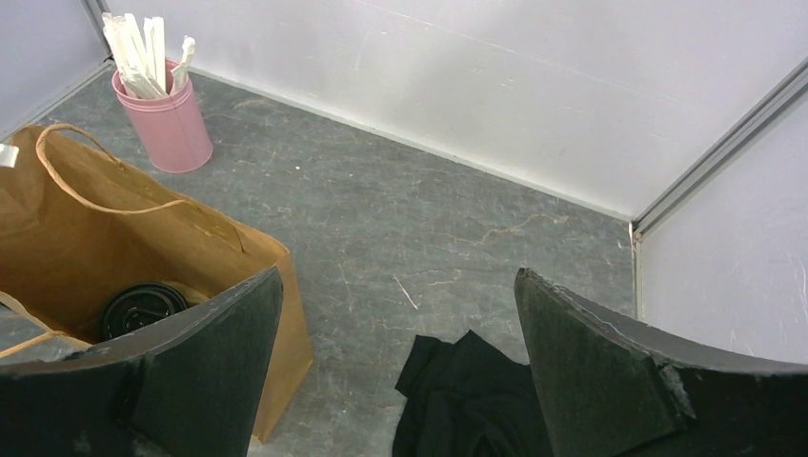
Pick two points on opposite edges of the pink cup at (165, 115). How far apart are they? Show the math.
True span ≈ 10.2 cm
Endpoints: (135, 128), (197, 103)
Span in pixels = √((197 − 135)² + (128 − 103)²) = 67 px
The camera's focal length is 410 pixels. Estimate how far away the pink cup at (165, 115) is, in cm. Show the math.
Distance = focal length × true span / span in pixels = 410 × 10.2 / 67 = 62.4 cm
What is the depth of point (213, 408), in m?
0.10
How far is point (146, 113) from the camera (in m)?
0.61
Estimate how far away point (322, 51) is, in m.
0.77
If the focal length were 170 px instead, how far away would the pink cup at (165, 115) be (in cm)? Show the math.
Distance = focal length × true span / span in pixels = 170 × 10.2 / 67 = 25.9 cm
